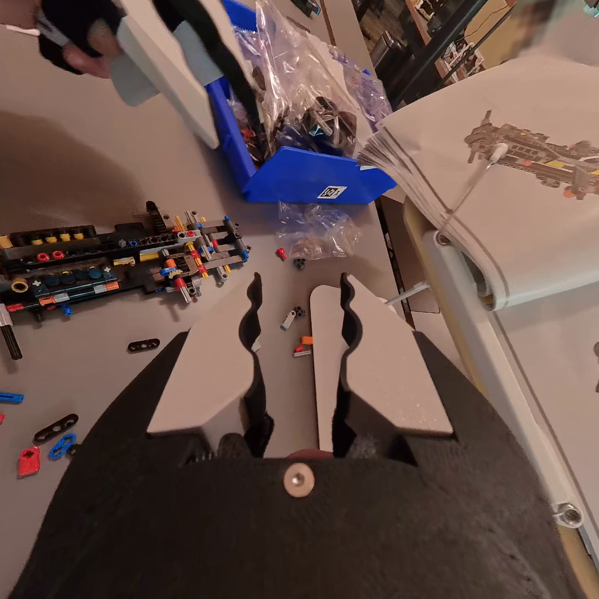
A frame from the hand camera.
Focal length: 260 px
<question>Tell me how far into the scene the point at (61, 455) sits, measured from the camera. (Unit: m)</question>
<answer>0.174 m, roughly.</answer>
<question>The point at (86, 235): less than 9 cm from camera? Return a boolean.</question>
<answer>False</answer>
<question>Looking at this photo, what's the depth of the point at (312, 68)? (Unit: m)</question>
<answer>Maybe 0.311 m.</answer>
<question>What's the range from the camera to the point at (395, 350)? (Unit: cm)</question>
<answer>About 8.4 cm.</answer>
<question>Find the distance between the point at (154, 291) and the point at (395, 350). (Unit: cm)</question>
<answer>roughly 22.8 cm</answer>
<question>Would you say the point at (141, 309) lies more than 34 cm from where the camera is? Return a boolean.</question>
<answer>False</answer>
